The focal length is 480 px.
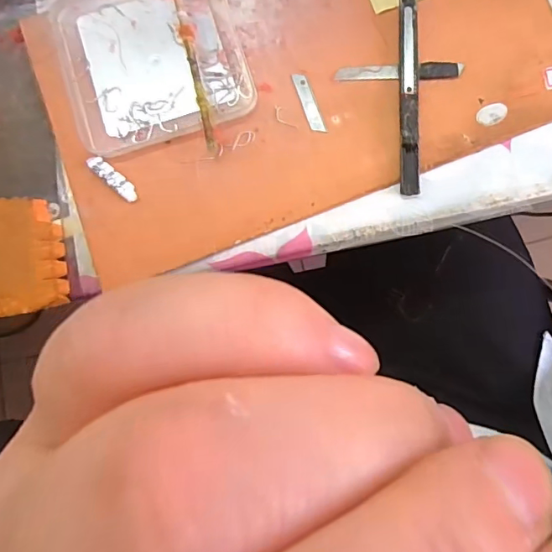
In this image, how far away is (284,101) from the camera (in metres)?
0.293

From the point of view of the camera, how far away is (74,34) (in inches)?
12.36

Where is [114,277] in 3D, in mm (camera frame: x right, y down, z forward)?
(-91, -2, 303)

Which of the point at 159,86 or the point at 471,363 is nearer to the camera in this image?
the point at 159,86

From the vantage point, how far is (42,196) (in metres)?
0.318

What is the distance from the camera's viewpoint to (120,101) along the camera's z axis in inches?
12.19

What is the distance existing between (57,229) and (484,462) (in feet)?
1.000

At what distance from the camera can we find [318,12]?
291 mm

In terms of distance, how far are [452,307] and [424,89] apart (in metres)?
0.180

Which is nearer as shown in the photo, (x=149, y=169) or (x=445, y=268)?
(x=149, y=169)

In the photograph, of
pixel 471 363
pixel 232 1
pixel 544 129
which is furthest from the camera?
pixel 471 363

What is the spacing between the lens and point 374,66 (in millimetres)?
284

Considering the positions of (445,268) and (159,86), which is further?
(445,268)

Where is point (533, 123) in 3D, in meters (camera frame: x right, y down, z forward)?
(0.160, -0.094, 0.269)

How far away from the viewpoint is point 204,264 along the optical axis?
0.985 feet

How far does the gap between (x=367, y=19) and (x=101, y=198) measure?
0.199 m

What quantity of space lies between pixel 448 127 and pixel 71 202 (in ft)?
0.772

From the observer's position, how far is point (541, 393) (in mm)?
347

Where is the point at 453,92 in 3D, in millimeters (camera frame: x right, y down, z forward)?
(111, -115, 276)

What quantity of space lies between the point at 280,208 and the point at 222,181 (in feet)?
0.131

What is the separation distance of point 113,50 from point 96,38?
1.4 centimetres

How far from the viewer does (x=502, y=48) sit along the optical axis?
0.889ft

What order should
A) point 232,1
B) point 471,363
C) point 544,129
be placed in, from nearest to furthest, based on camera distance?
1. point 544,129
2. point 232,1
3. point 471,363
